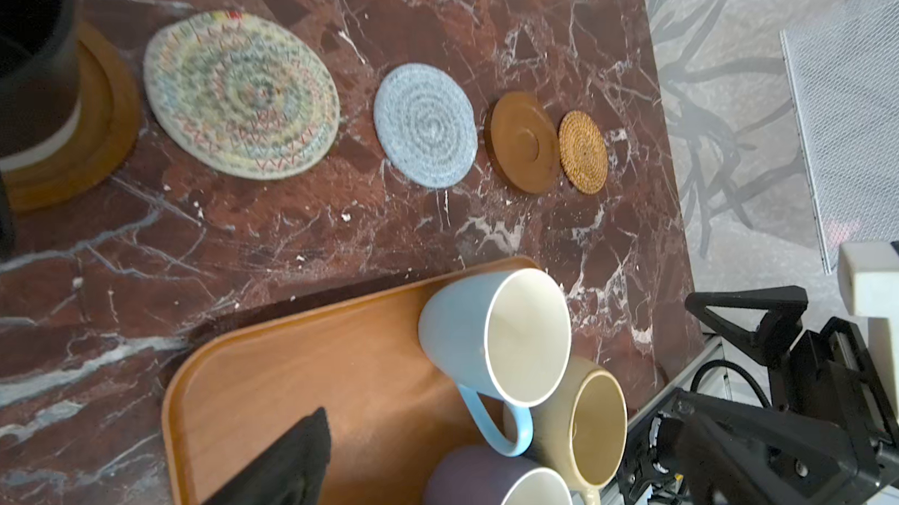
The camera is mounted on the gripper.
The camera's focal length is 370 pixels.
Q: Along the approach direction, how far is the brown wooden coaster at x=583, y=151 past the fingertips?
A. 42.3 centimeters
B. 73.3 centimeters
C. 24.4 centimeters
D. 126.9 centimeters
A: A.
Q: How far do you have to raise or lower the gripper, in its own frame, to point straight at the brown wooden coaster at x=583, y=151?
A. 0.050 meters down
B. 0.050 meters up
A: A.
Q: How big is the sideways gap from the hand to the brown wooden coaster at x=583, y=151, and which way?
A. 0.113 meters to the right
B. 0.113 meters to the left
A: A.
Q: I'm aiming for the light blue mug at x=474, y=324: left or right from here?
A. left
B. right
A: A.
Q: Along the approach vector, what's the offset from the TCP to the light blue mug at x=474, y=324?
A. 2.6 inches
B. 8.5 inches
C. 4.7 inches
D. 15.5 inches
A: C.
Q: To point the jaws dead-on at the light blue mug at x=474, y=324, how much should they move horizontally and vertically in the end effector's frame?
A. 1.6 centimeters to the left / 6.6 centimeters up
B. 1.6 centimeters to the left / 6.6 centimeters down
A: B.
